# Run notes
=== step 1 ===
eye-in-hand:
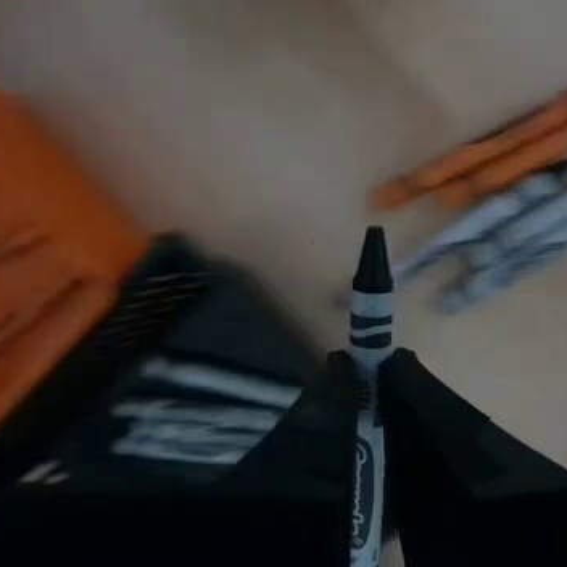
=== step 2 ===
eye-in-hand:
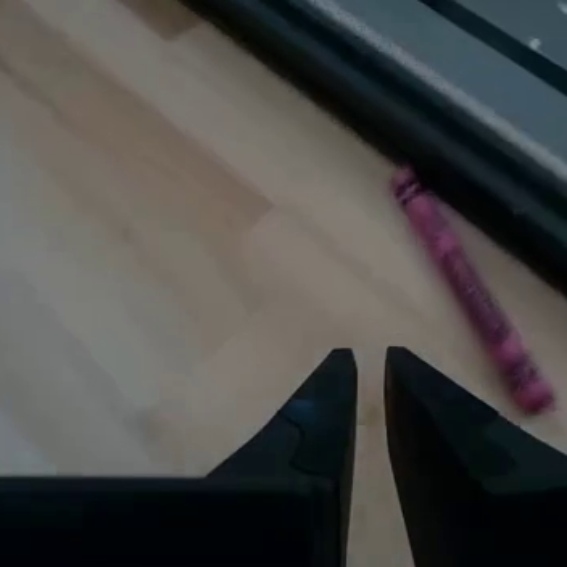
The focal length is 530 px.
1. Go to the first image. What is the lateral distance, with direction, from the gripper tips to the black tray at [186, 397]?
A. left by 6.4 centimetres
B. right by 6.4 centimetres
A. left by 6.4 centimetres
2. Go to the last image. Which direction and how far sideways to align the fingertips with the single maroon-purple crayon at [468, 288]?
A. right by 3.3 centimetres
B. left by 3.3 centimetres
A. right by 3.3 centimetres
